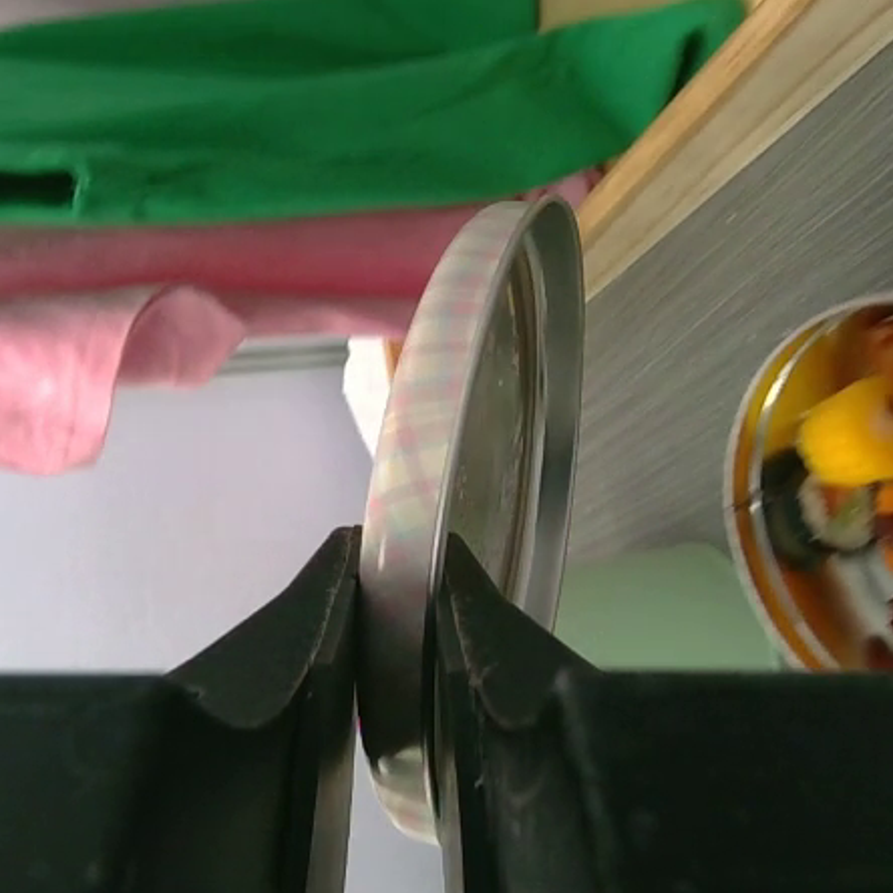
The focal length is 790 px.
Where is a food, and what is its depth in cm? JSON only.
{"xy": [853, 443], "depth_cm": 27.3}
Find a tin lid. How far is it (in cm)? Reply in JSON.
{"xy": [465, 356], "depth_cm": 11.9}
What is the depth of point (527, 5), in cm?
49.5
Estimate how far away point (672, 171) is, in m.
0.35
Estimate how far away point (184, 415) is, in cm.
102.7
